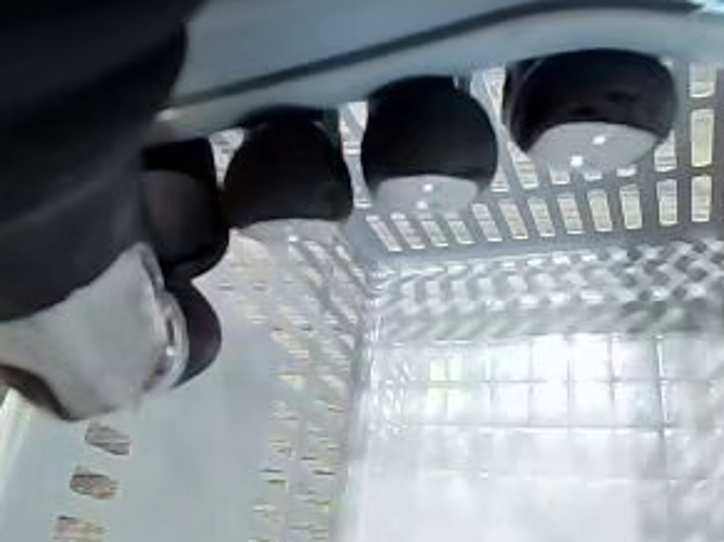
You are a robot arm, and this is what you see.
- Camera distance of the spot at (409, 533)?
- 13.4 inches
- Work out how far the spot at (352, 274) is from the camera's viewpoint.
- 15.1 inches
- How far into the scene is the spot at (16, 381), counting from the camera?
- 3.4 inches
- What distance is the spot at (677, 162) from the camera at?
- 12.4 inches
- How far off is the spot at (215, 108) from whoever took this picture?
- 3.5 inches
